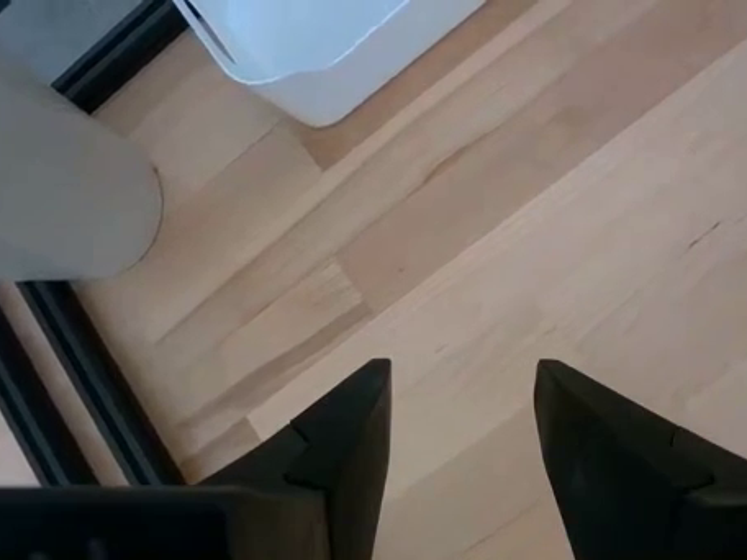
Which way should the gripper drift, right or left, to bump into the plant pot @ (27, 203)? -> left
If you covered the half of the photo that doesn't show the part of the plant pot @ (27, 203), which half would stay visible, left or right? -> left
